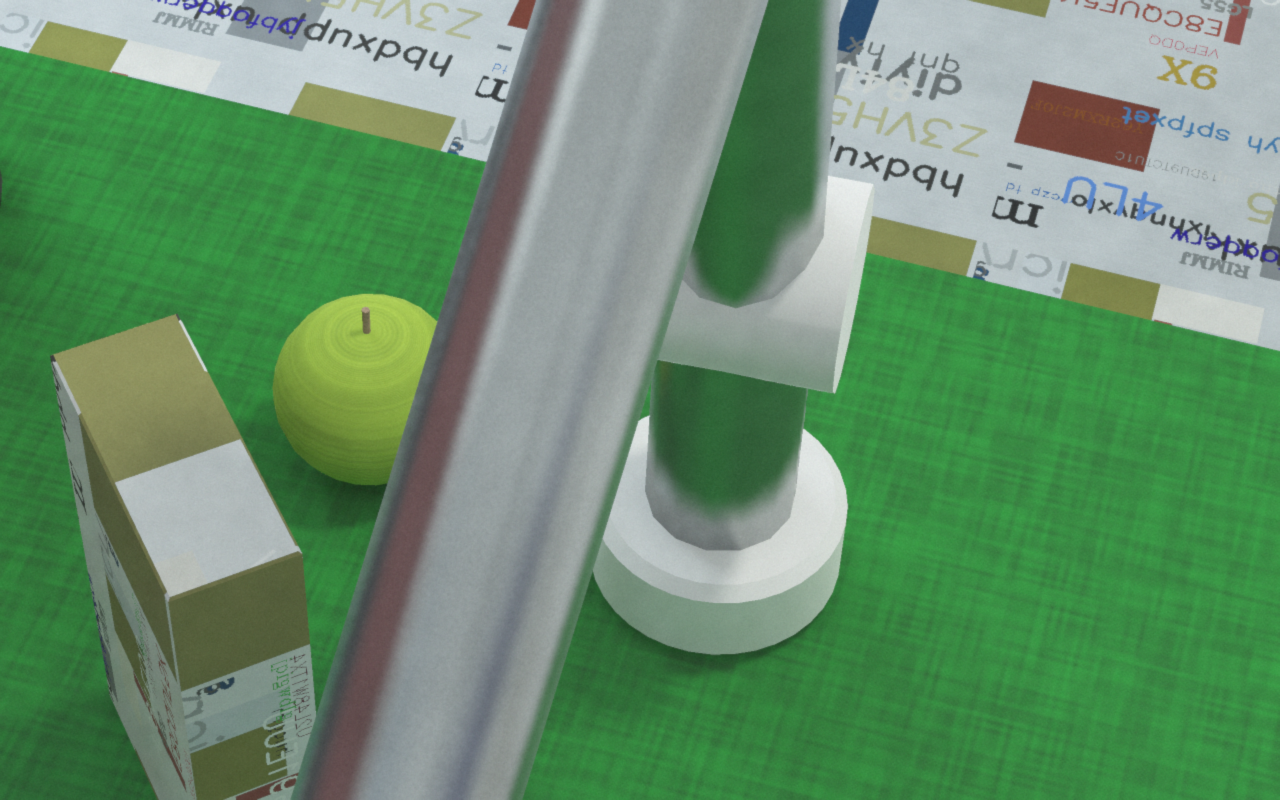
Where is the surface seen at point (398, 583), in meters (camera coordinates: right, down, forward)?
(-0.049, 0.037, 0.613)

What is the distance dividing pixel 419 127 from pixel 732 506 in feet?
3.577

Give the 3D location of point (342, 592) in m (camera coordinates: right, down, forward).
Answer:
(-0.093, 0.060, 0.956)

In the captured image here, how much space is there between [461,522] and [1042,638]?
0.384 metres

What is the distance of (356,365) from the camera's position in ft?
3.095

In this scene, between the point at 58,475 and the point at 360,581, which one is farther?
the point at 58,475

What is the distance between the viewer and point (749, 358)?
0.846 metres

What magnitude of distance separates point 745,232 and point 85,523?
205mm

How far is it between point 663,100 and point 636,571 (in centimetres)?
33.5

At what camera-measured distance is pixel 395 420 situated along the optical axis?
0.945 m

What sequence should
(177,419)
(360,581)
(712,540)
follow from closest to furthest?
(360,581) < (177,419) < (712,540)

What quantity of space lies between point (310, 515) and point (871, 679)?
187 mm

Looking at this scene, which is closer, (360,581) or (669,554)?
(360,581)

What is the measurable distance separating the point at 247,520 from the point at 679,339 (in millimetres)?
141

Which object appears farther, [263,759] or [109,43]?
[109,43]

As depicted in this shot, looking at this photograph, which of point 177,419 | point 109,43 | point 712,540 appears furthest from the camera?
point 109,43

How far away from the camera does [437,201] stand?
3.492 feet

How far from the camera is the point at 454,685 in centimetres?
60.9

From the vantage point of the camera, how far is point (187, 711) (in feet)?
2.601

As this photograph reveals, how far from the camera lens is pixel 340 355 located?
946 millimetres

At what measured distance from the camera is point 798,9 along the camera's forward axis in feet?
2.329

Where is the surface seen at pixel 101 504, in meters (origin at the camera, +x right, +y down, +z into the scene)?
(-0.143, 0.028, 0.807)

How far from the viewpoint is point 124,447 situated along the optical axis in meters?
0.785
